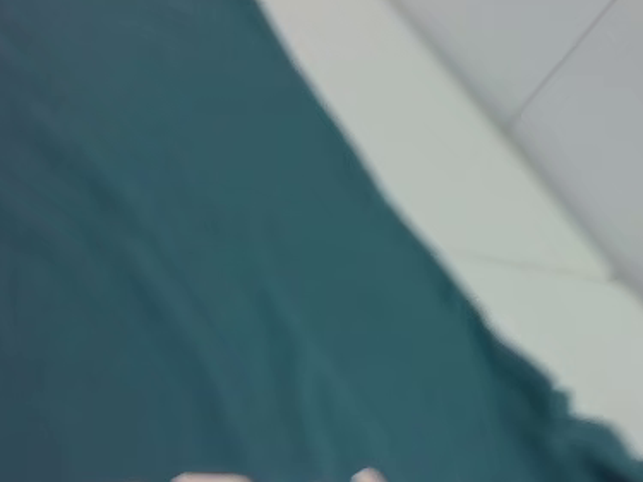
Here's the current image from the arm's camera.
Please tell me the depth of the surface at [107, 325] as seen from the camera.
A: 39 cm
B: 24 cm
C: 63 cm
A
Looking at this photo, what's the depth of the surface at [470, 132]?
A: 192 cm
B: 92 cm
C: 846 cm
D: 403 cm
B
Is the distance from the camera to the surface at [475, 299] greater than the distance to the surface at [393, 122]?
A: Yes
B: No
B
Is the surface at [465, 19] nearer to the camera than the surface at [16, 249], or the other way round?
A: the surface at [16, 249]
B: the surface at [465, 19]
A
